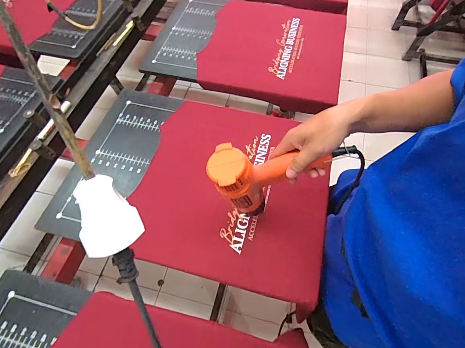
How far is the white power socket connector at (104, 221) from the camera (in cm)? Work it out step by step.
Edges: (81, 180), (115, 254)
Real span ~ 7.4 cm
Apparent span = sqrt((115 - 81)**2 + (254 - 180)**2) = 81 px
Focal length ~ 260 px
Depth = focal length * real span / apparent span = 260 * 7.4 / 81 = 23.8 cm
